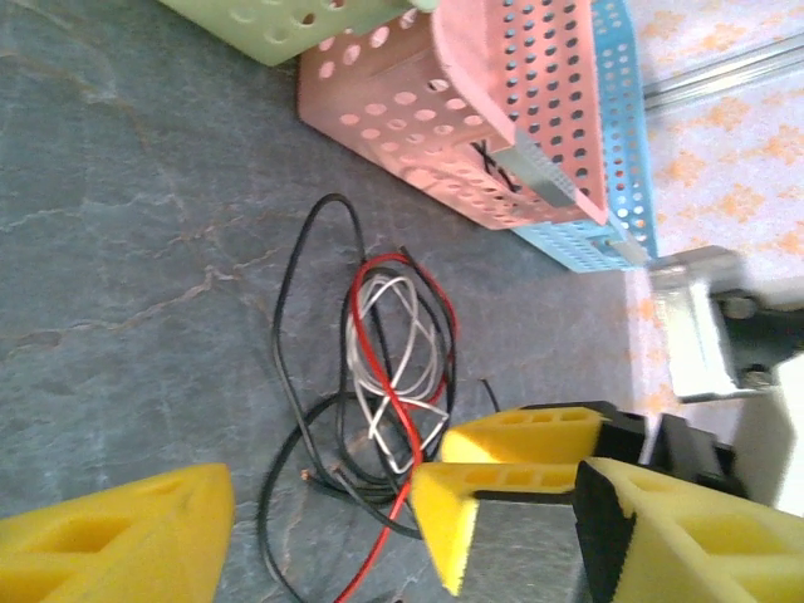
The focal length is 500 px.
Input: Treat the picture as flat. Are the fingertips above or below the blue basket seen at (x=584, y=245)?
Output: The fingertips appear below the blue basket seen at (x=584, y=245) in the picture.
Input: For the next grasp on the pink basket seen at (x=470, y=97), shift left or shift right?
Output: I'd say right.
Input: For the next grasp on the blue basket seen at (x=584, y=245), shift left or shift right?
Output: I'd say right.
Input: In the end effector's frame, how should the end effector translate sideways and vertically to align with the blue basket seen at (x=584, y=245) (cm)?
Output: The sideways and vertical offset from the gripper's axis to the blue basket seen at (x=584, y=245) is 15.5 cm to the right and 6.8 cm down.
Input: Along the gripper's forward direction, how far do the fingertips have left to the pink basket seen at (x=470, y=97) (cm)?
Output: Still 13.2 cm.
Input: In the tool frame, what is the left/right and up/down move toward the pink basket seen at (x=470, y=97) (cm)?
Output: It's 2.5 cm to the right and 6.1 cm up in the gripper's frame.
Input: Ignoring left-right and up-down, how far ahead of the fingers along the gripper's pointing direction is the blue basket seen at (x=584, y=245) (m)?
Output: Approximately 0.334 m.
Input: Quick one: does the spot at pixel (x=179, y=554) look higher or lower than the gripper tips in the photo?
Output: The spot at pixel (x=179, y=554) is lower in the photo.
